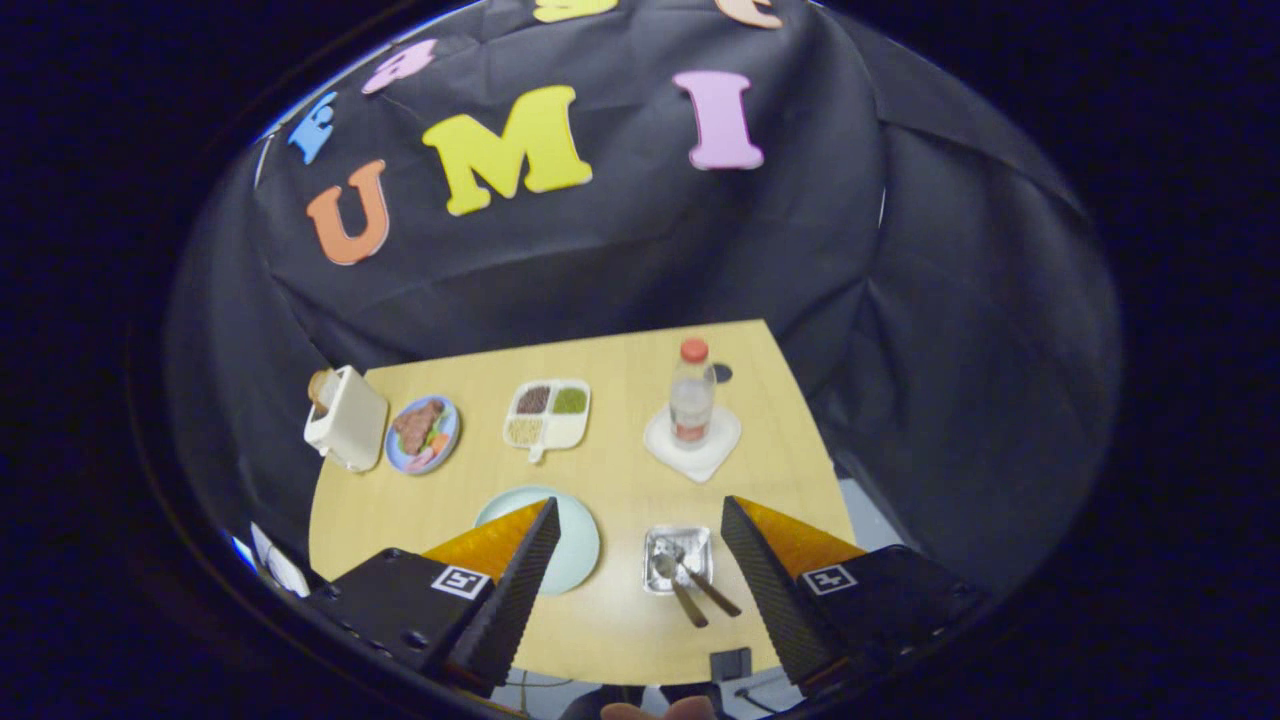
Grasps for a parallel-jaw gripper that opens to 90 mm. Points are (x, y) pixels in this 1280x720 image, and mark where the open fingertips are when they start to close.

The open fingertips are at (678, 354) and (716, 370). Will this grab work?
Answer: Yes

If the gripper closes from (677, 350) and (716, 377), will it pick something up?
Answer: Yes

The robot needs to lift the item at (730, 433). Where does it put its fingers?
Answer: [[665, 360], [721, 373]]

